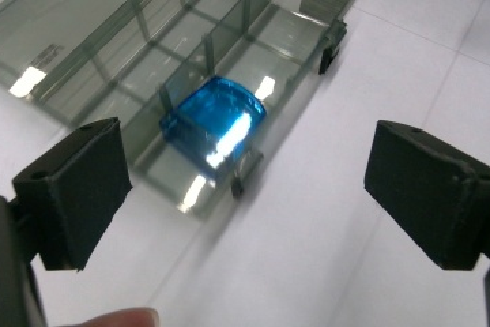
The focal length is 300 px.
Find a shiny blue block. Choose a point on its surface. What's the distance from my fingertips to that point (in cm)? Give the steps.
Where the fingertips would meet: pixel (240, 150), depth ~ 10.8 cm
Shiny blue block: pixel (208, 127), depth ~ 20.1 cm
Ahead = object depth - fingertip depth = 20.1 - 10.8 = 9.3 cm
Right of the fingertips ~ -1.7 cm
Down from the fingertips ~ -2.0 cm
Distance = sqrt(ahead**2 + right**2 + down**2) = sqrt(9.3**2 + (-1.7)**2 + (-2.0)**2) = 9.7 cm
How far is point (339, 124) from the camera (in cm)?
21.4
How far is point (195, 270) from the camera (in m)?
0.178
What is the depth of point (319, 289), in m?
0.174
